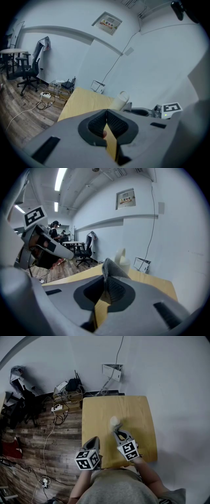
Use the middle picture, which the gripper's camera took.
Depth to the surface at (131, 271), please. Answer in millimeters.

347 millimeters.

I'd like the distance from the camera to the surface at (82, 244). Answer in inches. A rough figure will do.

71 inches.

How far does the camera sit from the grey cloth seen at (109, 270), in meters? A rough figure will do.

0.10 meters.

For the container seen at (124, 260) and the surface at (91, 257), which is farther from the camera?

The surface at (91, 257).

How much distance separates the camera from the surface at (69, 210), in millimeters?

2637 millimeters.

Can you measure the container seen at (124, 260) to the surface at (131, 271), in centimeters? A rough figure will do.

31 centimeters.

